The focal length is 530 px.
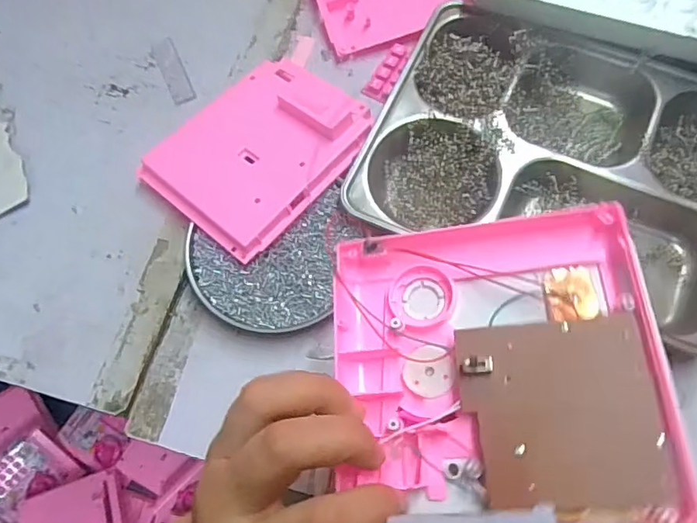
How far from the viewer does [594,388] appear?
0.690 ft

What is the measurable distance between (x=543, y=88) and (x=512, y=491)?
0.344 metres

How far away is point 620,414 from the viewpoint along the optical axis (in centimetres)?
20.4

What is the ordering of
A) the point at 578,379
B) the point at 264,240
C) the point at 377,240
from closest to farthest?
the point at 578,379, the point at 377,240, the point at 264,240

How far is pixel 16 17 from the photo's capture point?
525 mm

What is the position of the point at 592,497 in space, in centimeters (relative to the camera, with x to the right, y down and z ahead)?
(9.1, 8.8, 19.5)

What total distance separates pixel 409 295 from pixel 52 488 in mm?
977

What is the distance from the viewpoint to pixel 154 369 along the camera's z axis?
39.7 cm

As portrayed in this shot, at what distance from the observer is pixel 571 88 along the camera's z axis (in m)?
0.445

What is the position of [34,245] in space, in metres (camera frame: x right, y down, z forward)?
(-0.249, -0.013, 0.433)

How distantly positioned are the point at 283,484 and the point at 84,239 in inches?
12.49

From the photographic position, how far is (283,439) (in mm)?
196

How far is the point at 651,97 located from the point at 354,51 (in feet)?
0.816

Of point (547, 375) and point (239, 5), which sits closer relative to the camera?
point (547, 375)

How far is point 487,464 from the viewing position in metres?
0.209

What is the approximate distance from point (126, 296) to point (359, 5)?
0.323 metres

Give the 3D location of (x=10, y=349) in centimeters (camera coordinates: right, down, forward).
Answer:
(-24.9, 6.5, 40.3)

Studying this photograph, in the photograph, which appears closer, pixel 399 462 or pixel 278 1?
pixel 399 462

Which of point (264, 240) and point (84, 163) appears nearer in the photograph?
point (264, 240)

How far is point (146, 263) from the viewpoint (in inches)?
16.54

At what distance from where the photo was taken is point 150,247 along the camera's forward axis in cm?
42.2

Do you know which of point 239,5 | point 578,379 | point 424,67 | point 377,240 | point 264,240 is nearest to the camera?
point 578,379

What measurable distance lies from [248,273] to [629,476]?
280 millimetres
